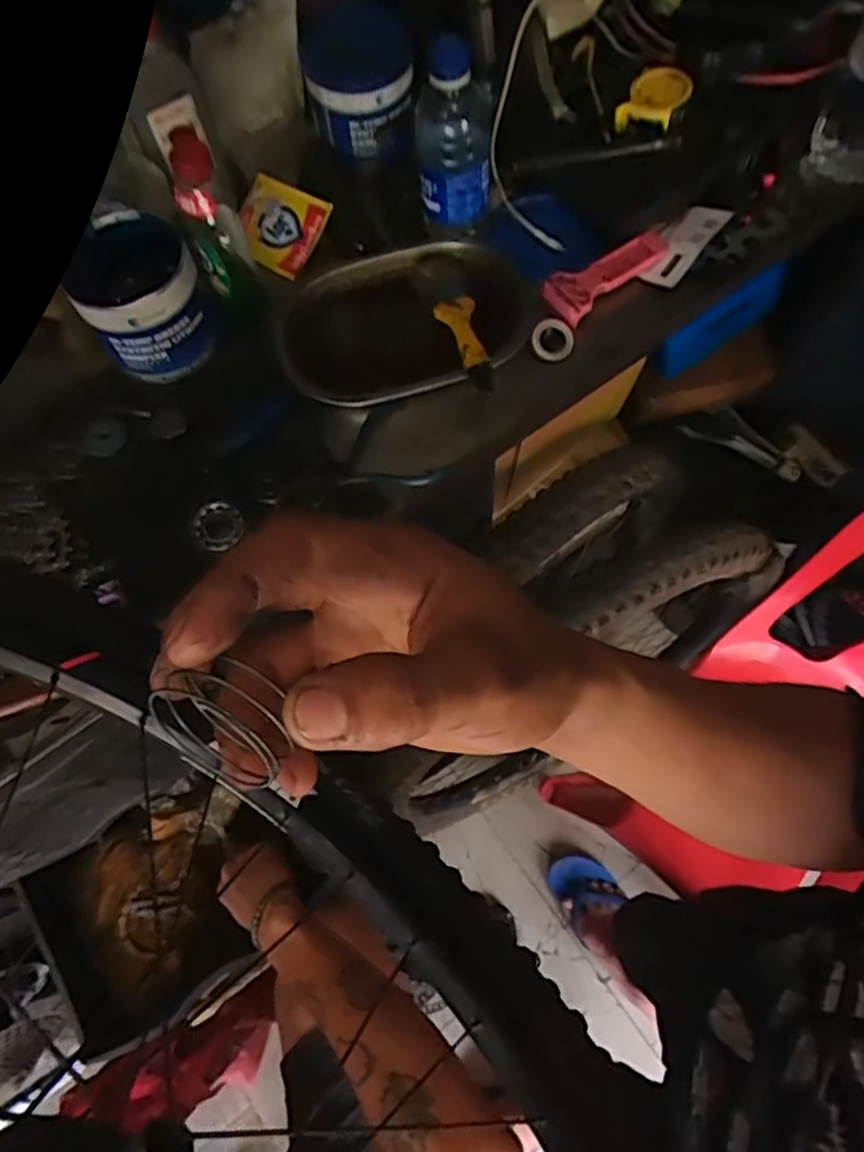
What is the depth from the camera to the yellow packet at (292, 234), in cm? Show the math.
Edge pixels: (295, 187), (260, 266)
True size across the line of sight ≈ 8.3 cm
Apparent size = √((295 - 260)² + (266 - 187)²) = 86 px
Focal length ≈ 680 px
Distance from the camera = focal length · true size / apparent size = 680 · 8.3 / 86 = 65.6 cm
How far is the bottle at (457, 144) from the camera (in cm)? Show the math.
Edge pixels: (452, 32), (452, 228)
True size across the line of sight ≈ 16.7 cm
Apparent size = 228 - 32 = 196 px
Distance from the camera = focal length · true size / apparent size = 680 · 16.7 / 196 = 57.9 cm
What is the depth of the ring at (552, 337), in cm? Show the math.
Edge pixels: (551, 317), (551, 364)
True size across the line of sight ≈ 4.2 cm
Apparent size = 364 - 317 = 47 px
Distance from the camera = focal length · true size / apparent size = 680 · 4.2 / 47 = 60.8 cm
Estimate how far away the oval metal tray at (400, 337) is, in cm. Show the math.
Edge pixels: (278, 355), (532, 292)
True size across the line of sight ≈ 23.6 cm
Apparent size = √((532 - 278)² + (355 - 292)²) = 262 px
Distance from the camera = focal length · true size / apparent size = 680 · 23.6 / 262 = 61.3 cm
